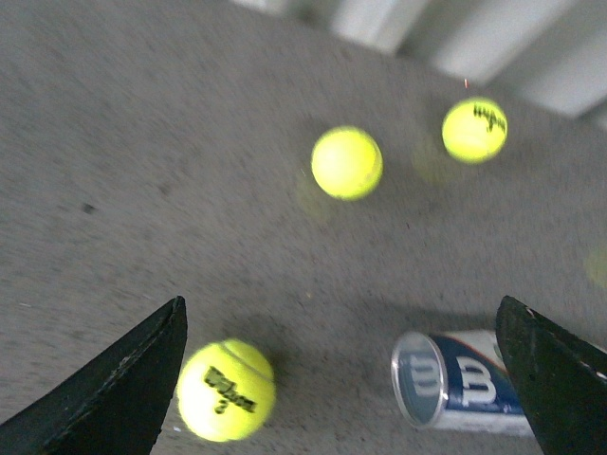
Question: Can you tell me whether point column 24, row 183 or point column 563, row 281 is closer to the camera?
Answer: point column 24, row 183

Question: Can you tell me whether point column 27, row 136 or point column 195, row 86 is closer to the camera?
Answer: point column 27, row 136

Question: Please tell me the depth of point column 414, row 251 as seen from the camera. Measure in cm.
Answer: 42.5

